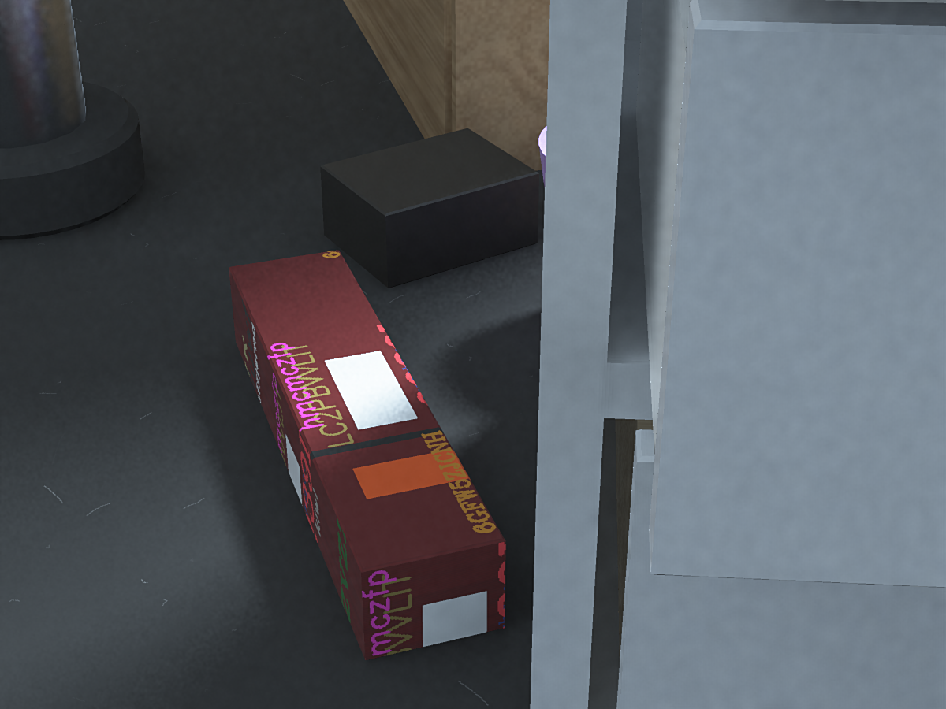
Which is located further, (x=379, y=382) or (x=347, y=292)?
(x=347, y=292)

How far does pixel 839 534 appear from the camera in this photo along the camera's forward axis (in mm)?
263

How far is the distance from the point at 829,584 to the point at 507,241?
33.3cm

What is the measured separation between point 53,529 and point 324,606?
0.323 ft

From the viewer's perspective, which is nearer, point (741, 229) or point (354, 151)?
point (741, 229)

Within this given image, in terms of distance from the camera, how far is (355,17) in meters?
0.909

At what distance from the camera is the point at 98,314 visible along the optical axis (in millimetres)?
616

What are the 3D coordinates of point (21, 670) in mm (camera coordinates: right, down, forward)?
(-130, 91, 444)

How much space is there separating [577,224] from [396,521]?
0.515 ft

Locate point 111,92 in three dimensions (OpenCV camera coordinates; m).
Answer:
(-0.170, -0.123, 0.723)

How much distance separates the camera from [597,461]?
347 millimetres

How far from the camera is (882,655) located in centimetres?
35.7

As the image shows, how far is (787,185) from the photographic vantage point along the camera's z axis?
0.754 feet

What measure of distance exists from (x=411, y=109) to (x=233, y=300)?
0.237 meters

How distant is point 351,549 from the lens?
437 mm

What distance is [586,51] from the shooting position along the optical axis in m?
0.297
